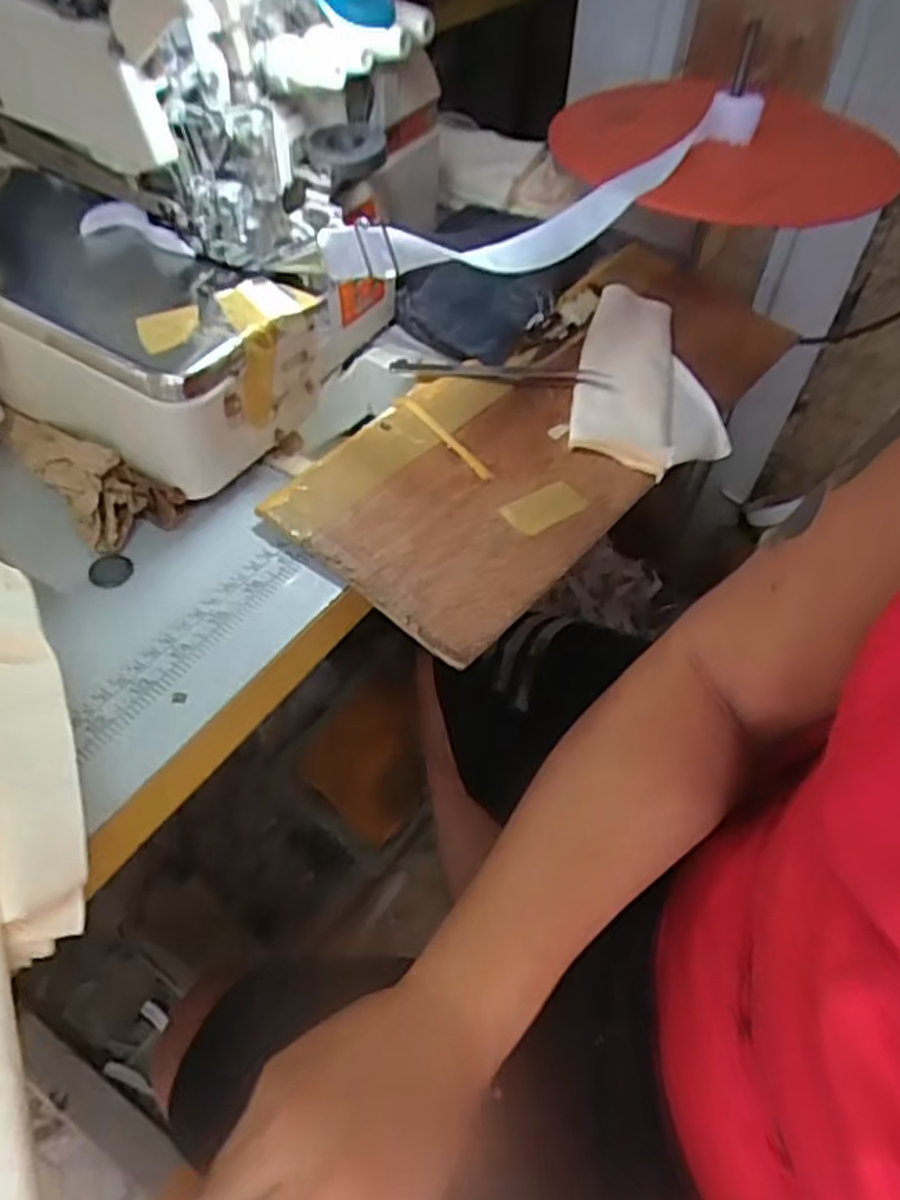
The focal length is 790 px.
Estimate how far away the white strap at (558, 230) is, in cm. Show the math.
Opposite edges: (326, 272), (760, 121)
True size ≈ 27.9 cm
Size in the image = √((760 − 326)² + (272 − 121)²) = 460 px
Distance from the camera = focal length × true size / size in the image = 790 × 27.9 / 460 = 47.9 cm
